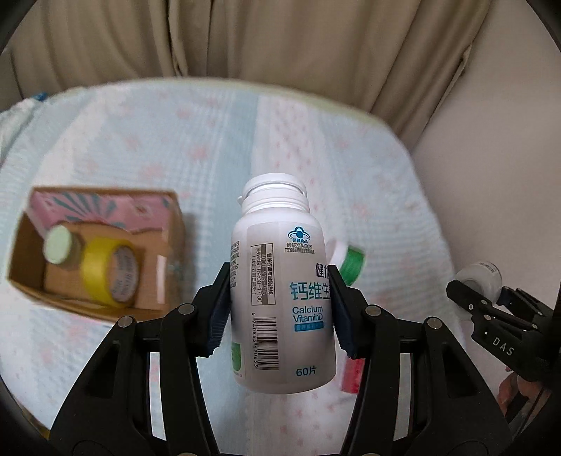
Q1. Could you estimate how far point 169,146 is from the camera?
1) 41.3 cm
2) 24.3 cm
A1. 1) 41.3 cm

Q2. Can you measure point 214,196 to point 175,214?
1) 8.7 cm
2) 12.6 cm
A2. 2) 12.6 cm

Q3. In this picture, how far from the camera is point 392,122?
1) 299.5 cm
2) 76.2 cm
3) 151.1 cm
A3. 2) 76.2 cm

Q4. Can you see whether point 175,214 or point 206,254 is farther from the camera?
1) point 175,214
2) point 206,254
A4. 2) point 206,254

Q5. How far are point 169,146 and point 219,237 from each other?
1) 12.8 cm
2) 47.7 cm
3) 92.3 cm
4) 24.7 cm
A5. 4) 24.7 cm

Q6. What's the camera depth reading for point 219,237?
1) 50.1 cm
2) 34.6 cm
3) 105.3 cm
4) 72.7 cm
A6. 2) 34.6 cm

